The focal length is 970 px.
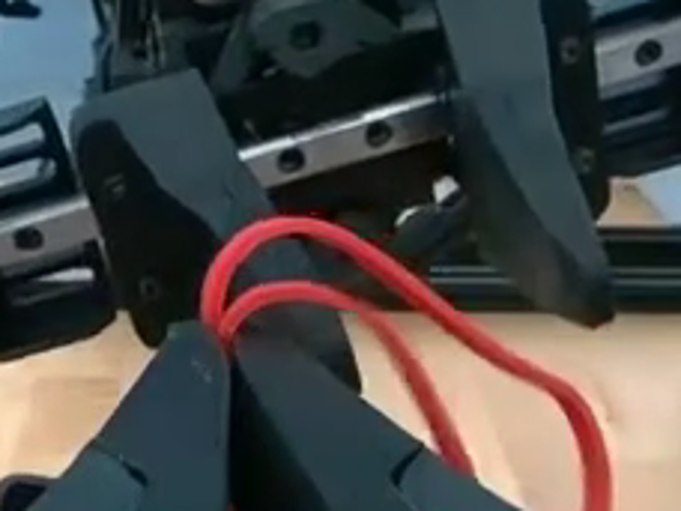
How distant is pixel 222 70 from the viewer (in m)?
0.215

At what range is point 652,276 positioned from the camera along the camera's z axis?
640 mm

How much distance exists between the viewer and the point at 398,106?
219 mm

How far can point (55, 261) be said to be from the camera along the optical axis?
0.729ft

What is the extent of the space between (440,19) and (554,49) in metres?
0.024

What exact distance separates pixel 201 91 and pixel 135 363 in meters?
0.364

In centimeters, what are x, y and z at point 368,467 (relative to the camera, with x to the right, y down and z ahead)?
(0.2, 1.6, 7.5)

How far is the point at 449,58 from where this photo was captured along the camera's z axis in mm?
193

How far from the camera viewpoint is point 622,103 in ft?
0.799

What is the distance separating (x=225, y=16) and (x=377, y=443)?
161mm

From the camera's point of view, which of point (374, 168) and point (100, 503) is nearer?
point (100, 503)

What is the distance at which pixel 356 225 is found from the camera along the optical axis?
237 mm

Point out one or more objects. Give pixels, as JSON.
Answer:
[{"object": "red rubber band", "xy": [389, 306]}]

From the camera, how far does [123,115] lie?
18.6cm

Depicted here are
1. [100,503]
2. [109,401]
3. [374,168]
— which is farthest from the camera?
[109,401]

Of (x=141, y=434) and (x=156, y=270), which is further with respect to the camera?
(x=156, y=270)

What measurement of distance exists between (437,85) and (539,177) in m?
0.062

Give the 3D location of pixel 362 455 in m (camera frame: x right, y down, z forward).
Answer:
(0.001, 0.015, 0.077)
